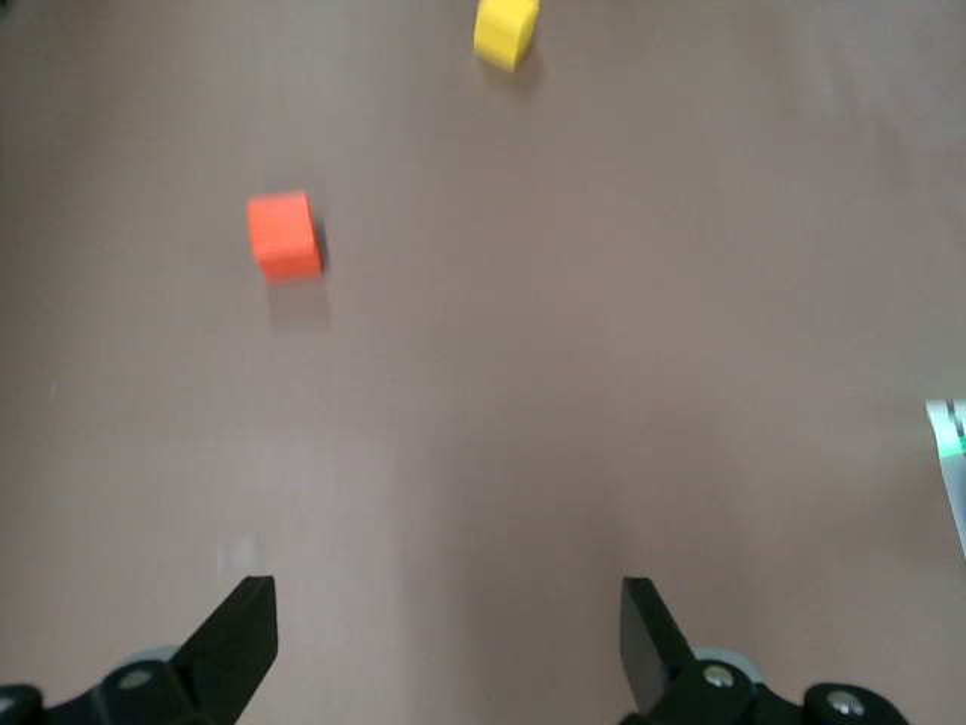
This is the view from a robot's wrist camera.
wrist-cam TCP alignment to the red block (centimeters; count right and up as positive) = (-15.6, 13.0)
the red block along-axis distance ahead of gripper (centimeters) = 33.0
